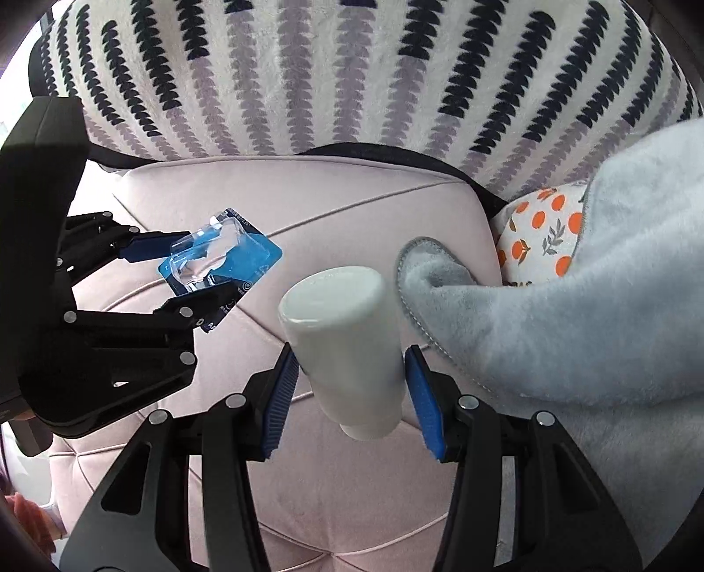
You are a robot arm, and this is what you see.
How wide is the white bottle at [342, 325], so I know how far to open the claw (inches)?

Around 1.6 inches across.

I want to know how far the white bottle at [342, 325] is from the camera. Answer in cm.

I'd estimate 9.0 centimeters.

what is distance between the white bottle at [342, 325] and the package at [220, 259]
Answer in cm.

Estimated: 12.5 centimeters.

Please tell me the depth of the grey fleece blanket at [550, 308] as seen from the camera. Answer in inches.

About 4.0 inches.

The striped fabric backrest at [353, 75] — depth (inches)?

The depth is 7.1 inches.

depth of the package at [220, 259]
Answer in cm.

Around 17.3 centimeters.

